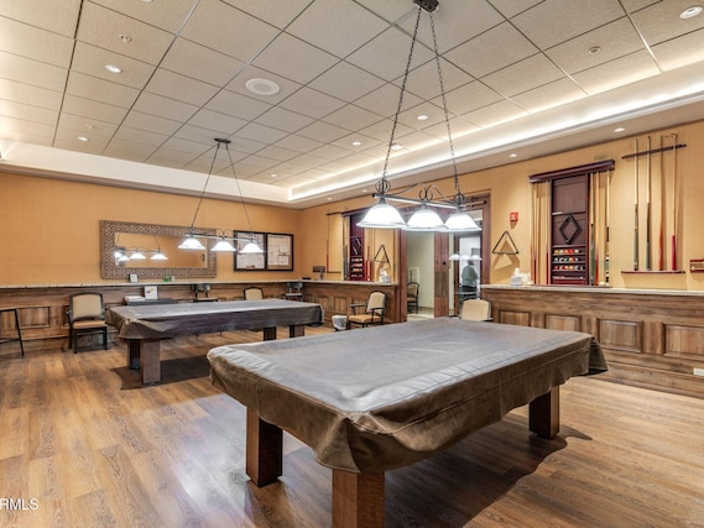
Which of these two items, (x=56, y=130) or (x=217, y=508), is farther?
(x=56, y=130)

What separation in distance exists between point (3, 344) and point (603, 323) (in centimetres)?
837

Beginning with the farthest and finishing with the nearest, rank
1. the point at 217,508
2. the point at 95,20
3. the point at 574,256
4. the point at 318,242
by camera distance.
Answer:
the point at 318,242 > the point at 574,256 > the point at 95,20 > the point at 217,508

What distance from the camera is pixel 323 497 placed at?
7.04 ft

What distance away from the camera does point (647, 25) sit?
9.63 ft

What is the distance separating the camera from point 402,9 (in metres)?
2.72

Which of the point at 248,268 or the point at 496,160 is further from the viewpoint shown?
the point at 248,268

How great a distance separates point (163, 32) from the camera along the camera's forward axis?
299 cm

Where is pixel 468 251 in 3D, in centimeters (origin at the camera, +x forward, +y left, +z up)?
(1090, -331, 35)

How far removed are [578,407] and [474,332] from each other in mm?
1398

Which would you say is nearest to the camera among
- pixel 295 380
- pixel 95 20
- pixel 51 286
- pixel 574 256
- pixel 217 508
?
pixel 295 380

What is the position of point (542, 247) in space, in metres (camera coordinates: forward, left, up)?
(5.17, -2.57, 0.22)

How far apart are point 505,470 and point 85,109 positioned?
5.48 meters

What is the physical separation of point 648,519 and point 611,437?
1054 mm

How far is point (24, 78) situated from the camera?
3647 millimetres

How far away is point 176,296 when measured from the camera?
7.35m

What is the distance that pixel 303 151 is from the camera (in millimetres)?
6036

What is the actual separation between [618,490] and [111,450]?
3231 millimetres

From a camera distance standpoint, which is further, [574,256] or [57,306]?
[57,306]

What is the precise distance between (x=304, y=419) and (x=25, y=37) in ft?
12.2

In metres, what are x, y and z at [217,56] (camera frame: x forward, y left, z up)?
(3.32, 1.19, 1.82)

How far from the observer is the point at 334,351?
234 cm

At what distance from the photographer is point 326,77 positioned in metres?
3.68
